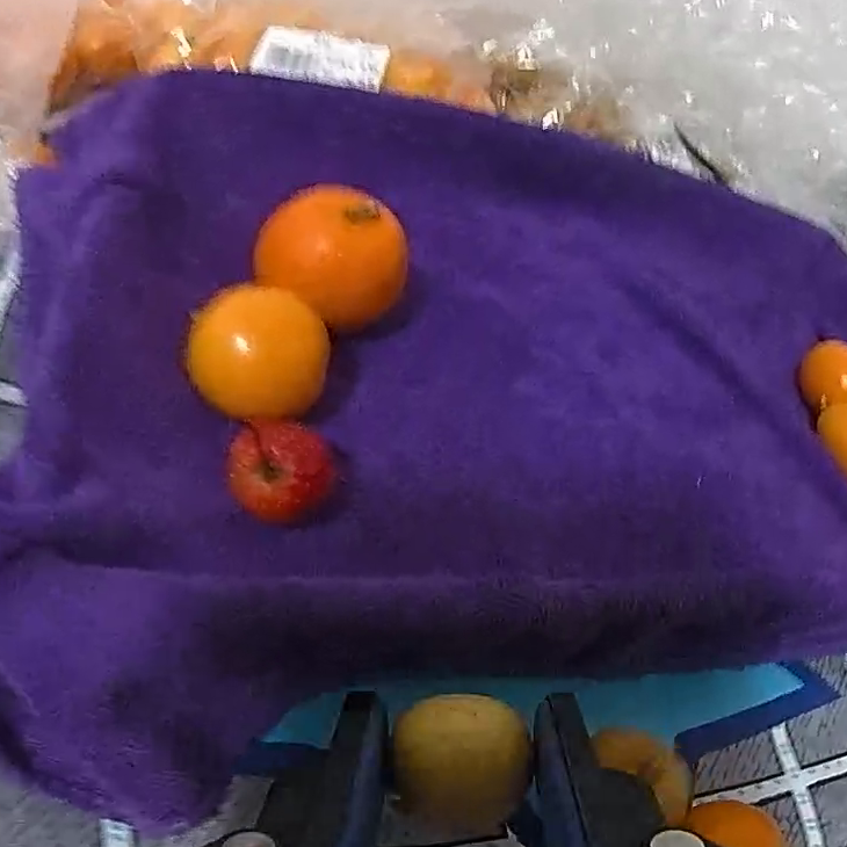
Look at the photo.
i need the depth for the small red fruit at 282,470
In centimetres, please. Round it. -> 15
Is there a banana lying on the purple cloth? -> No, there is no banana on the purple cloth.
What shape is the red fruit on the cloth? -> Round
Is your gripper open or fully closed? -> Open, around a yellowish fruit
